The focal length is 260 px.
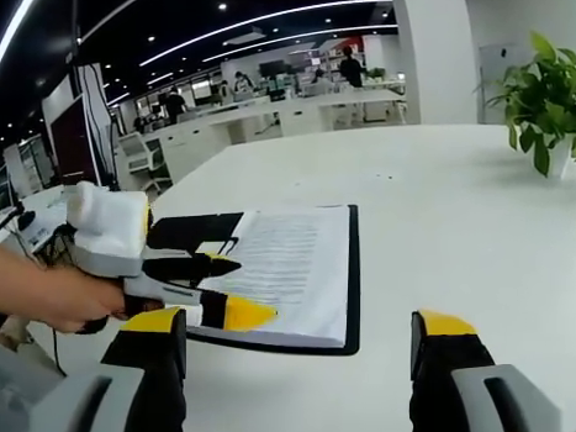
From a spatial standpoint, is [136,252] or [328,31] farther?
[328,31]

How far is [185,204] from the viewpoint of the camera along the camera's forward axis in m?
0.690

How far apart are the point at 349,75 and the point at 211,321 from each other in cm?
457.4

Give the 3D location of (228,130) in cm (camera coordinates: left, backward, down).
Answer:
(73.5, -303.3, -105.0)

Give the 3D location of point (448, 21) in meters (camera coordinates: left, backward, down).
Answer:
(-1.642, -1.723, -1.970)

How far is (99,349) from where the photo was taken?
0.272 m

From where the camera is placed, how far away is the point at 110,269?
0.569 ft

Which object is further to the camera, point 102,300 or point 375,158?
point 375,158

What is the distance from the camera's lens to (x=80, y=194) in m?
0.155

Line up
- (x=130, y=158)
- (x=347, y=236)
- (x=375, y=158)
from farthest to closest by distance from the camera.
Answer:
(x=130, y=158) > (x=375, y=158) > (x=347, y=236)

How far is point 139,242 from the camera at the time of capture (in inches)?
7.31

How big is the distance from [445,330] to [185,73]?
21.492ft

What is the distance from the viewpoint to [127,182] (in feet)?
9.932

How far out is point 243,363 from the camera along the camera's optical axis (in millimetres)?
251

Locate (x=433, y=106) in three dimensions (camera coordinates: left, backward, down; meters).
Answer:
(-1.532, -2.259, -1.134)

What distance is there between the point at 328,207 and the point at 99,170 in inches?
21.36

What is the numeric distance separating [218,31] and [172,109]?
1990 millimetres

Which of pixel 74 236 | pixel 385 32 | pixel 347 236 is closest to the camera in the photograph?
pixel 74 236

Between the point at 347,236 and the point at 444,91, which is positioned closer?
the point at 347,236

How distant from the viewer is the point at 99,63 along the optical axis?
3363 mm

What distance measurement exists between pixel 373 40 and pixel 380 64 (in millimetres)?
672

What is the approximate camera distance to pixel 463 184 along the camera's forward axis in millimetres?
482

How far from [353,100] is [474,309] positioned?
7.938ft
